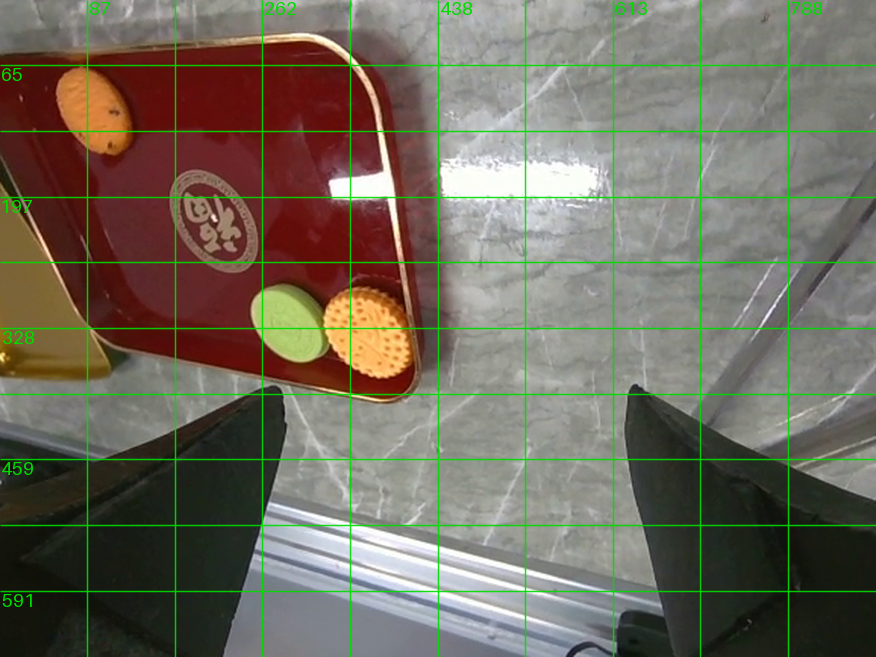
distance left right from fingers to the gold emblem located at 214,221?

0.127 metres left

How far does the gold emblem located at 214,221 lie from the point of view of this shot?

0.302 metres

